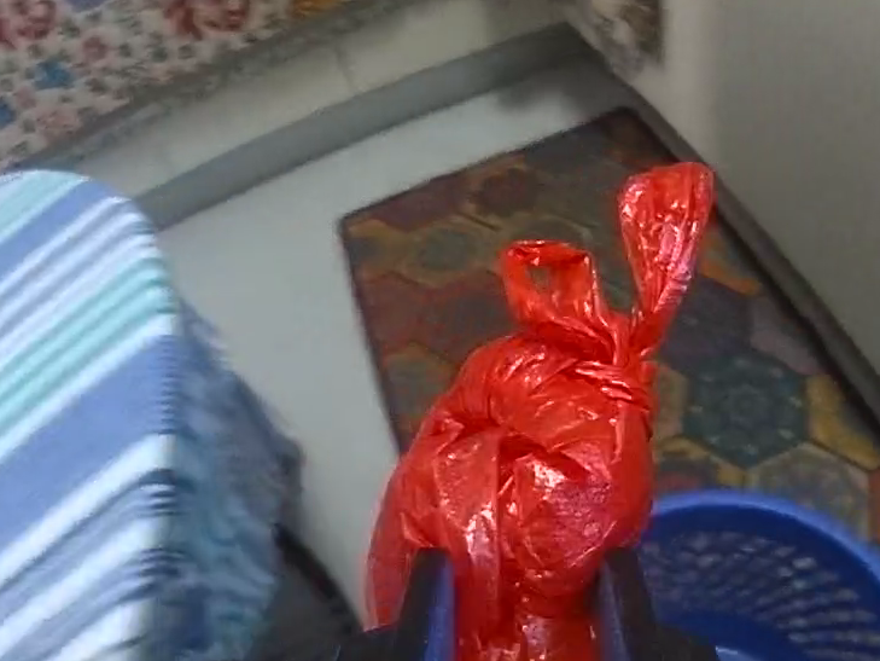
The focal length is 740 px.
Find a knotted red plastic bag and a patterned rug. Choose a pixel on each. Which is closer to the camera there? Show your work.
Knotted red plastic bag: pixel (528, 468), depth ~ 11.4 cm
Patterned rug: pixel (756, 413), depth ~ 74.5 cm
Comparison: 11.4 < 74.5
Answer: knotted red plastic bag
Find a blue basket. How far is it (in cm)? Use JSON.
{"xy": [810, 620], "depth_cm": 48.8}
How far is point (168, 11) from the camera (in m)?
0.83
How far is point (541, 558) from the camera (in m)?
0.11
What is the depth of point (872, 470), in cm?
68.0
